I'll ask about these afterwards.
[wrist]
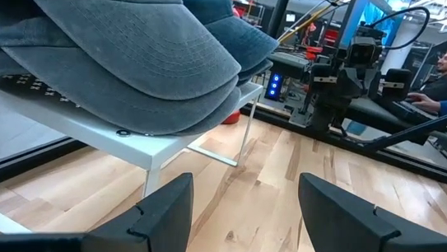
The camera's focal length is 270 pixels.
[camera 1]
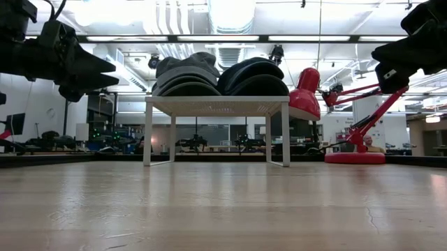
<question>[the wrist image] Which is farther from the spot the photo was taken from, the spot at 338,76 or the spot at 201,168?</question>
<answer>The spot at 338,76.</answer>
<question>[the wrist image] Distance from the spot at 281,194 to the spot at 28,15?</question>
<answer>Around 37.4 cm.</answer>
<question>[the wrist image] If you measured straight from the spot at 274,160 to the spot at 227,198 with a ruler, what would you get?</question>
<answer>Around 16.9 cm.</answer>
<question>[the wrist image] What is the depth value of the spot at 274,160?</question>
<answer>Around 51.7 cm.</answer>
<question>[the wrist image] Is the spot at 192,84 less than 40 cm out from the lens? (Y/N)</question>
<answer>Y.</answer>
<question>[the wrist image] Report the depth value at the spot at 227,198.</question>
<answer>Around 38.1 cm.</answer>
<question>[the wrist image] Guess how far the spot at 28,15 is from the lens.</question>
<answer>Around 17.8 cm.</answer>
